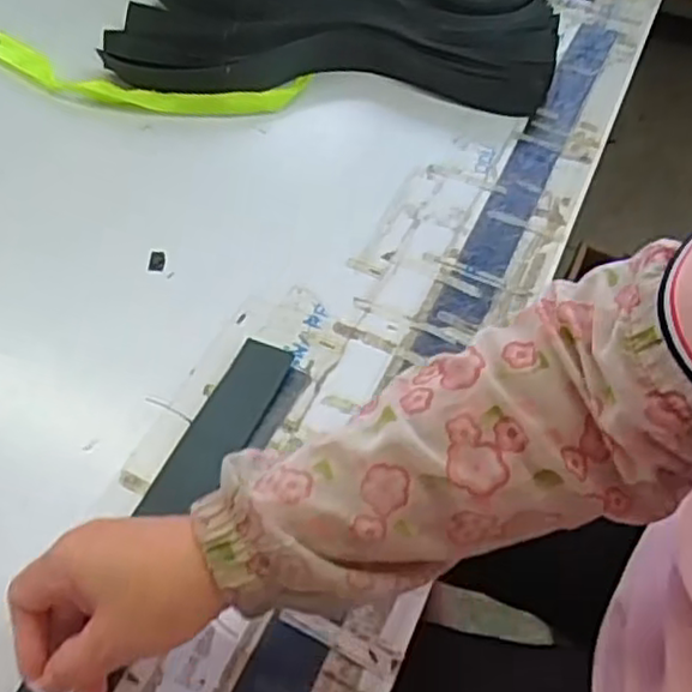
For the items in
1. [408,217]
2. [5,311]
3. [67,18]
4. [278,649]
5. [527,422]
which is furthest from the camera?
[67,18]

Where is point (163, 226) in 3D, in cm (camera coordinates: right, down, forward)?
(-14.9, -9.8, 62.6)

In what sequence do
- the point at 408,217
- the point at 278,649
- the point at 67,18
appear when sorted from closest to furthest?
the point at 278,649 < the point at 408,217 < the point at 67,18

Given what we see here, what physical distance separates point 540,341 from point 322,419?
217 mm

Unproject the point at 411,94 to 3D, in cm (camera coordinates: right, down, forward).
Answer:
(6.6, -25.1, 77.0)

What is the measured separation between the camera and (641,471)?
368 millimetres

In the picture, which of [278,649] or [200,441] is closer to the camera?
[278,649]

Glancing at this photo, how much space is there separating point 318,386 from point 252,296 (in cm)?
9.1

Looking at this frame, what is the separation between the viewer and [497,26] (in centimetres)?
78.6

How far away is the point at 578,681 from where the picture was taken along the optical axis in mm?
575

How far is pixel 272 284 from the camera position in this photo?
2.013ft

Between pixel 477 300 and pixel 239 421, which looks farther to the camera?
pixel 477 300

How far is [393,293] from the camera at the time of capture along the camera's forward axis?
0.620m

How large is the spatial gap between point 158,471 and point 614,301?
0.307 meters

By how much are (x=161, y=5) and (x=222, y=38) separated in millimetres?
103

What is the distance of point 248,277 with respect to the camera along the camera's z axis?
0.608m

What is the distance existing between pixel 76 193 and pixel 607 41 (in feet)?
1.906

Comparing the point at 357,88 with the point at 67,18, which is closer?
the point at 357,88

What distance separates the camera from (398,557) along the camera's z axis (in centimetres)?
39.0

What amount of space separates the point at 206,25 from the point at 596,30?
0.423m

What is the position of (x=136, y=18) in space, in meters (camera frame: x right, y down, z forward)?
(-0.214, -0.333, 0.761)

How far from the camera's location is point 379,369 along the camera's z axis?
58.6 centimetres

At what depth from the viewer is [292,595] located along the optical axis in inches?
14.75
